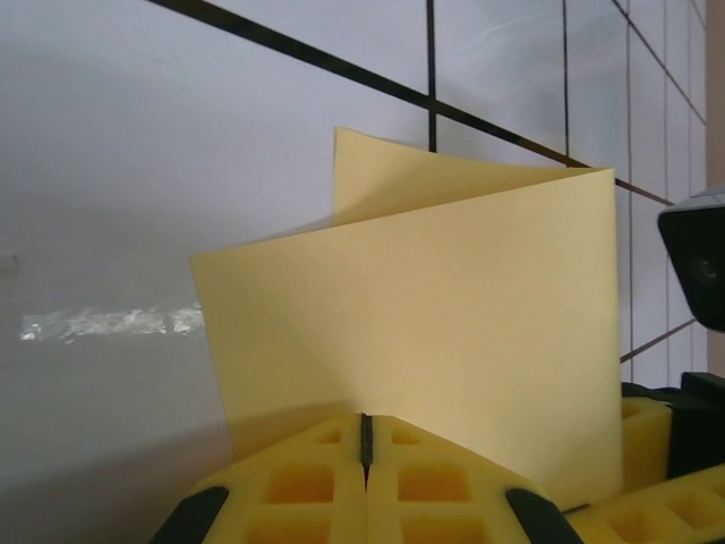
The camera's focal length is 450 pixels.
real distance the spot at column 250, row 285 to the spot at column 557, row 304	0.072 metres.
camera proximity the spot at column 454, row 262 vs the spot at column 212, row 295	The spot at column 212, row 295.
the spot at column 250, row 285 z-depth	0.083 metres.
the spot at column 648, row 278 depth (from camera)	0.298 metres.
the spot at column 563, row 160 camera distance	0.193 metres.
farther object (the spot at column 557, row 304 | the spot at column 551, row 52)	The spot at column 551, row 52.
